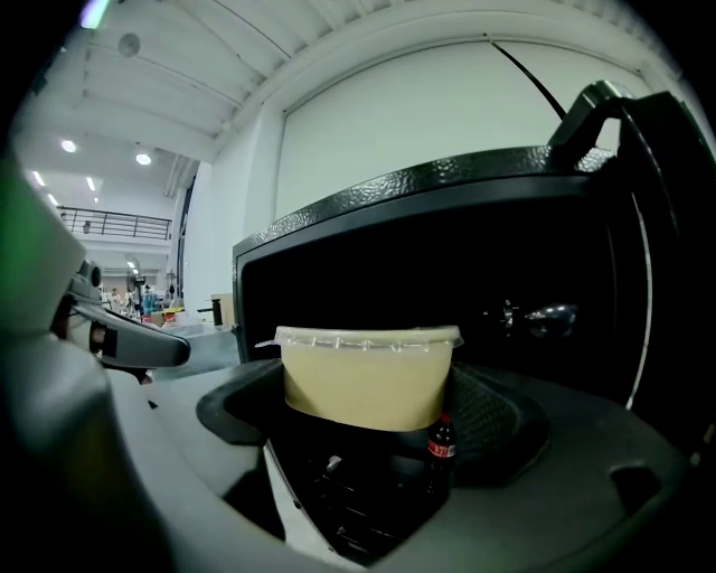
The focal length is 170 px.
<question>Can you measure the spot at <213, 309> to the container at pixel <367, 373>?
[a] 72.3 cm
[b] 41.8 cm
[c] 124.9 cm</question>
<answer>c</answer>
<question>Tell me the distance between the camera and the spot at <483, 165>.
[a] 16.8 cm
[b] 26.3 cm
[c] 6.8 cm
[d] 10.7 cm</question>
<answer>c</answer>
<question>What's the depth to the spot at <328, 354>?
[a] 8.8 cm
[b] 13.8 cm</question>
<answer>a</answer>
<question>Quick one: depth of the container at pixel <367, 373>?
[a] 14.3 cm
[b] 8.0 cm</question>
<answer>b</answer>
